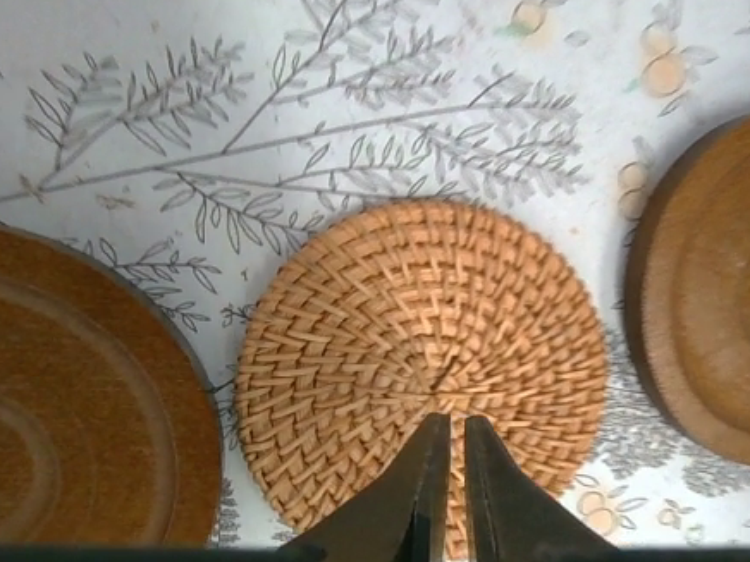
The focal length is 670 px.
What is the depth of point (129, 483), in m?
0.152
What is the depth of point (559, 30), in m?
0.175
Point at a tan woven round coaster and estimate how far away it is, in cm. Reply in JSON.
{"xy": [424, 344], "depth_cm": 17.2}
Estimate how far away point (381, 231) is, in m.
0.164
